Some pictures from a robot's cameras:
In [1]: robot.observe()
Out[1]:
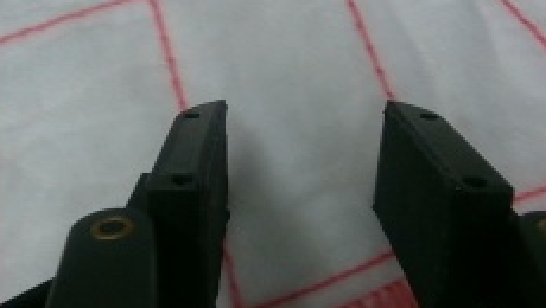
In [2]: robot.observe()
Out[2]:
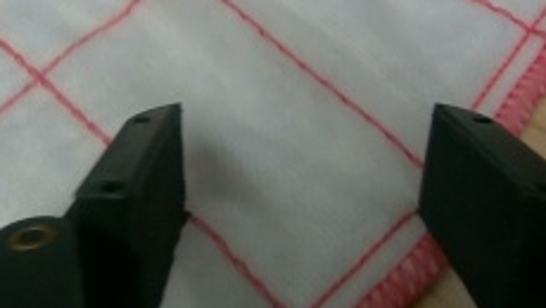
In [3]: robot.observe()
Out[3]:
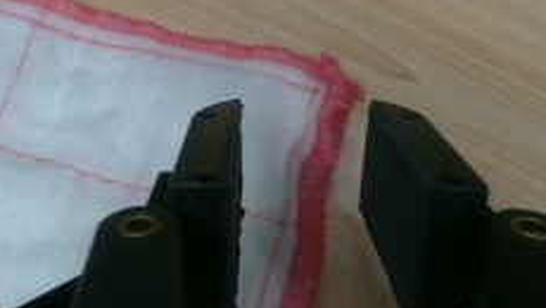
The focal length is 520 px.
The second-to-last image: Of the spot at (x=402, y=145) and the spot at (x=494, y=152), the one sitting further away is the spot at (x=402, y=145).
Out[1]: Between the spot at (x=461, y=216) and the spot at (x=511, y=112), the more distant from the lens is the spot at (x=511, y=112).
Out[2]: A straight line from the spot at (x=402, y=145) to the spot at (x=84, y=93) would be 76 mm long.
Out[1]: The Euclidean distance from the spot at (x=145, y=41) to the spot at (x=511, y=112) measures 113 mm.
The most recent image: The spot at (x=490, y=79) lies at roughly 144 mm from the camera.
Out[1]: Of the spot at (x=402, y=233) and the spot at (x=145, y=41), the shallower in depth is the spot at (x=402, y=233).
